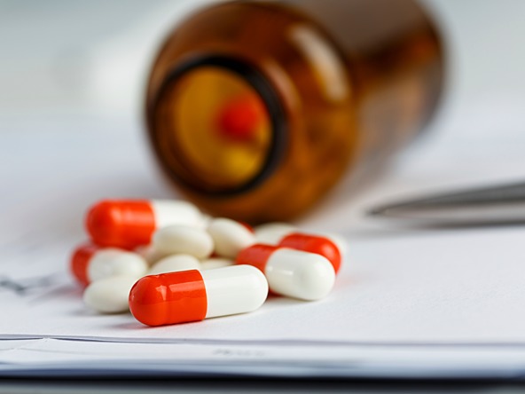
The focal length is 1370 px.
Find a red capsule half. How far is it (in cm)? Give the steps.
Position in the image: (169, 298)
Edge pixels: (129, 303), (205, 294)
Apparent span = √((205 - 129)² + (303 - 294)²) = 77 px
Actual span ≈ 1.0 cm
Distance from the camera = focal length · actual span / apparent span = 1370 · 1.0 / 77 = 17.8 cm
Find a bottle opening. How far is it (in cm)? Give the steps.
Position in the image: (217, 125)
Edge pixels: (199, 61), (237, 191)
Apparent span = √((237 - 199)² + (191 - 61)²) = 135 px
Actual span ≈ 2.6 cm
Distance from the camera = focal length · actual span / apparent span = 1370 · 2.6 / 135 = 26.4 cm
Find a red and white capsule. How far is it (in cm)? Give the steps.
Position in the image: (197, 295)
Edge pixels: (129, 303), (266, 285)
Apparent span = √((266 - 129)² + (303 - 285)²) = 138 px
Actual span ≈ 1.8 cm
Distance from the camera = focal length · actual span / apparent span = 1370 · 1.8 / 138 = 17.9 cm
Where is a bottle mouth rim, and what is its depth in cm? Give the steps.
Position in the image: (263, 95)
Edge pixels: (196, 56), (253, 189)
Apparent span = √((253 - 196)² + (189 - 56)²) = 145 px
Actual span ≈ 2.5 cm
Distance from the camera = focal length · actual span / apparent span = 1370 · 2.5 / 145 = 23.6 cm
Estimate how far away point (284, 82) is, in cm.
23.3
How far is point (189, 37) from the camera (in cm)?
24.3
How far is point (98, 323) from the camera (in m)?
0.185
